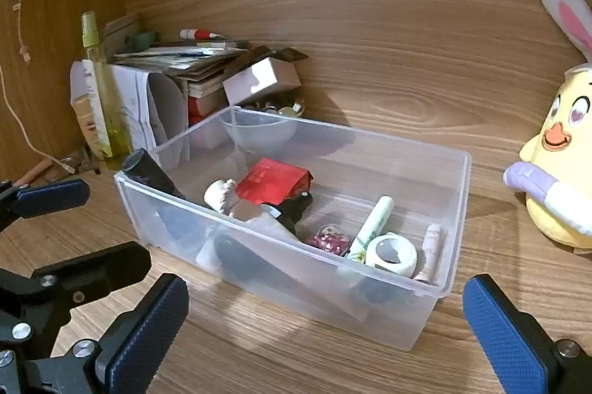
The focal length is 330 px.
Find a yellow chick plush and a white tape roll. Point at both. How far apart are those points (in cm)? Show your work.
Yellow chick plush: pixel (584, 175), depth: about 20.5 cm
White tape roll: pixel (390, 252), depth: about 24.8 cm
Gap across the image: about 16.9 cm
Depth gap = 24.8 - 20.5 = 4.3 cm
Total distance = sqrt(gap across the image^2 + depth gap^2) = sqrt(16.9^2 + 4.3^2) = 17.4 cm
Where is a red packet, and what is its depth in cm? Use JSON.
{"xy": [271, 181], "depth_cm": 31.5}
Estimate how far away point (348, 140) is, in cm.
31.0
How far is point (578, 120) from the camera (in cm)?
21.5
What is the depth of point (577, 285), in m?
0.22
